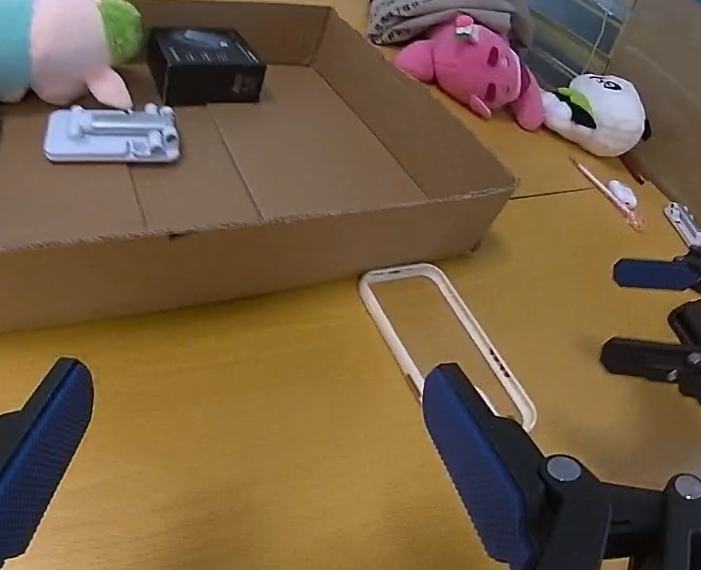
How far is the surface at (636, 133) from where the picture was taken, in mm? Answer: 627 mm
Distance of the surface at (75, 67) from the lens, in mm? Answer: 312 mm
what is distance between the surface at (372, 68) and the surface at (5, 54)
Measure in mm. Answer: 346 mm
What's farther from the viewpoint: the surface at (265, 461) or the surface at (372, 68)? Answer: the surface at (372, 68)
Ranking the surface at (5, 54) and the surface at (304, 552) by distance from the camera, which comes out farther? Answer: the surface at (5, 54)
